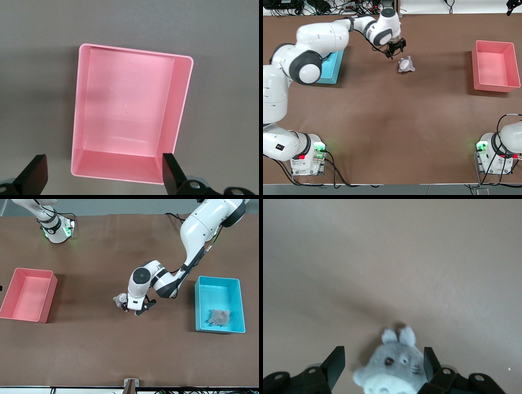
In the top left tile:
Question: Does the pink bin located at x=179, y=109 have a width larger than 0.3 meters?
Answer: No.

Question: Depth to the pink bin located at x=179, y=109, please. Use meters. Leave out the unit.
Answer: 0.44

